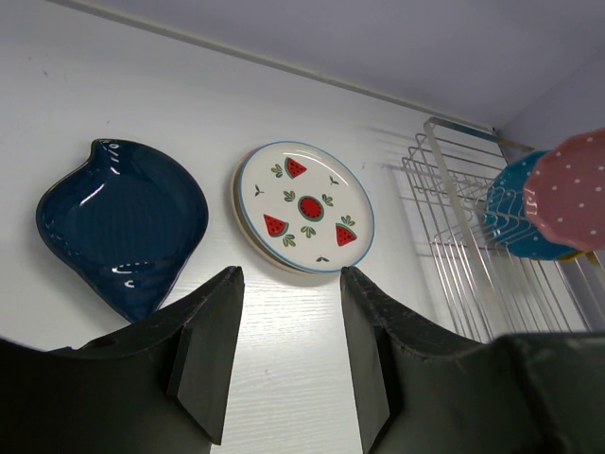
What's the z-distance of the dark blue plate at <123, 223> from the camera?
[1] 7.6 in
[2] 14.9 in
[2] 14.9 in
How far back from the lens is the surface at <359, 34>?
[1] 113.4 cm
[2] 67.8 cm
[2] 67.8 cm
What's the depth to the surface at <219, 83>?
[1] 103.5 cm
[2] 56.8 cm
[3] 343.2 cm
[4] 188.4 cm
[2] 56.8 cm
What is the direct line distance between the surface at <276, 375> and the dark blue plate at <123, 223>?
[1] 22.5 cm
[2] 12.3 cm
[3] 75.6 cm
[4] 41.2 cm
[1] 22.5 cm
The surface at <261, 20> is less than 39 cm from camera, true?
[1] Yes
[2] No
[2] No
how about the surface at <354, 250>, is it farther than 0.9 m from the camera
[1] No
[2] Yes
[1] No
